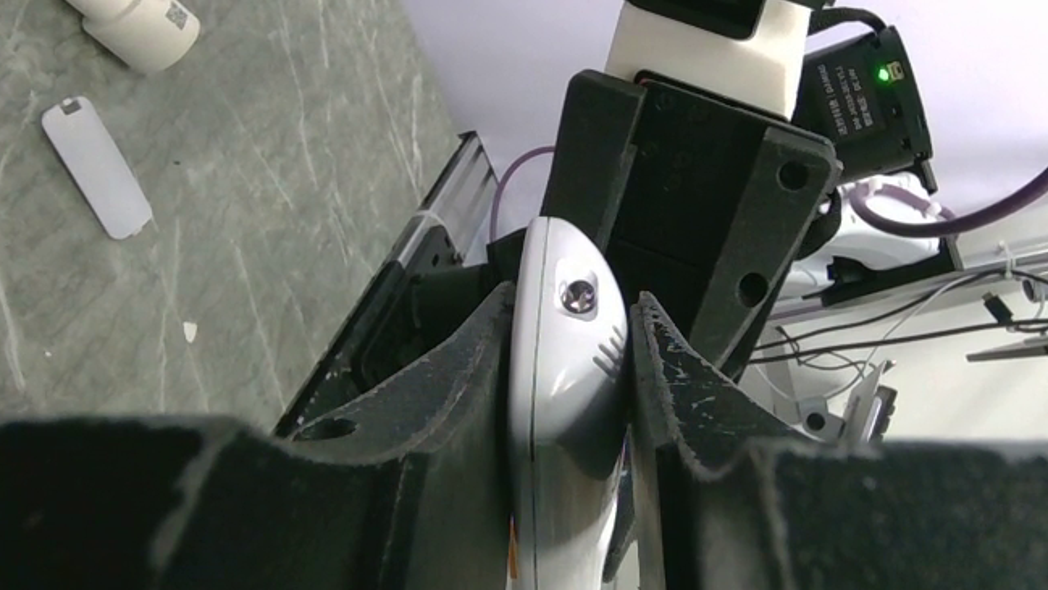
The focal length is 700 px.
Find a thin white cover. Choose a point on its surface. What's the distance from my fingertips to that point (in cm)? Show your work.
Where the fingertips would meet: pixel (581, 303), depth ~ 14.9 cm
Thin white cover: pixel (97, 165), depth ~ 29.9 cm
Forward = object depth - fingertip depth = 29.9 - 14.9 = 15.0 cm
Right of the fingertips ~ -21.6 cm
Down from the fingertips ~ -4.1 cm
Straight-line distance = sqrt(forward**2 + right**2 + down**2) = sqrt(15.0**2 + (-21.6)**2 + (-4.1)**2) = 26.6 cm
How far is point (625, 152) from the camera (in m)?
0.197
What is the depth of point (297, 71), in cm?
47.3
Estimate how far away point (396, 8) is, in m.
0.657
